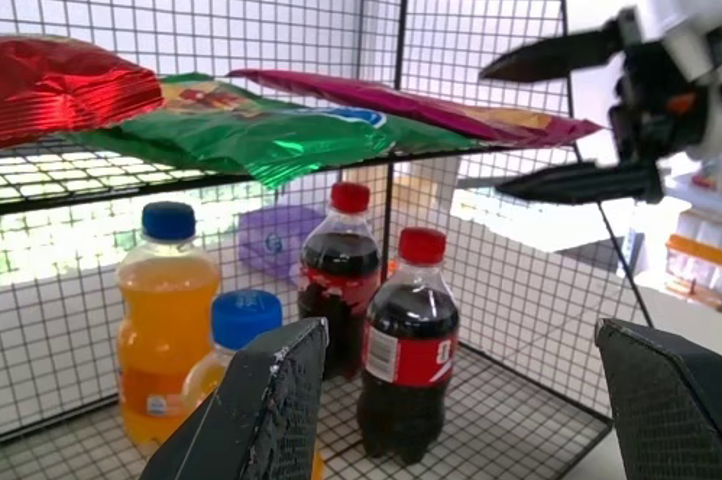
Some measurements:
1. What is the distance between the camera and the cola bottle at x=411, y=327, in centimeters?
33.2cm from the camera.
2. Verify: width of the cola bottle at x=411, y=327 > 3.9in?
no
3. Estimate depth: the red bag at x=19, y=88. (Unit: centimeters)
The red bag at x=19, y=88 sits about 14.0cm away.
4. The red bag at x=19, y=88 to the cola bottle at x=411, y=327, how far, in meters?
roughly 0.227m
